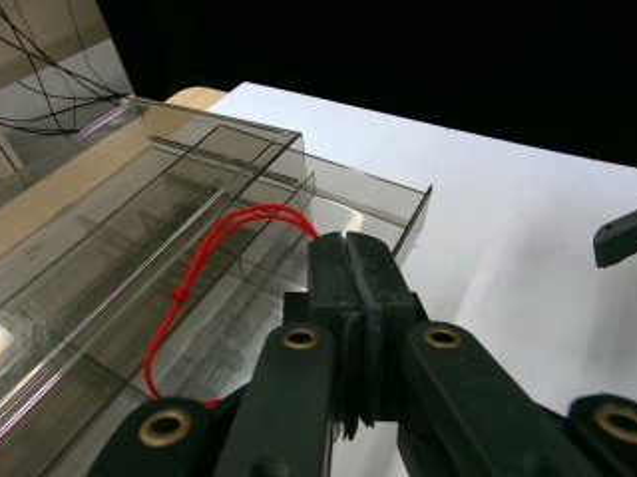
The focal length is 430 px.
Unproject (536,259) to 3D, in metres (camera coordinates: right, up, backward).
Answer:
(0.156, -0.015, -0.311)

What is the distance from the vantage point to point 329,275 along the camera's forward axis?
94mm

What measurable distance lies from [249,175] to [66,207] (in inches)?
4.87

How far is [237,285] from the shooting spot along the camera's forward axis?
0.217 m

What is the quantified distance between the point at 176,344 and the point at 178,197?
0.119m

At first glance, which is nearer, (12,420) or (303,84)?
(12,420)

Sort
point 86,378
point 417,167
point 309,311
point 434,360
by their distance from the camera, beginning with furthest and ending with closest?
point 417,167, point 86,378, point 309,311, point 434,360

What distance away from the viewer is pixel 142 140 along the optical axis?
300 millimetres

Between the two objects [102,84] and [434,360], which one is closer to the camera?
[434,360]

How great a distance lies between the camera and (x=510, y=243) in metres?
0.324

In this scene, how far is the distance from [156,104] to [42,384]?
19.5cm

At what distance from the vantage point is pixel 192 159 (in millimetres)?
297

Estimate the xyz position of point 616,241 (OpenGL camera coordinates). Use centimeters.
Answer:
(15.2, -0.2, -22.3)

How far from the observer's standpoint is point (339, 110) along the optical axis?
1.548 feet

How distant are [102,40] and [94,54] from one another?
0.473 feet

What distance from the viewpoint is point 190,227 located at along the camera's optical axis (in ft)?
0.682

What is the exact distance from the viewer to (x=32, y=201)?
24.4 centimetres

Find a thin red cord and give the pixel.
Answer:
(186, 289)
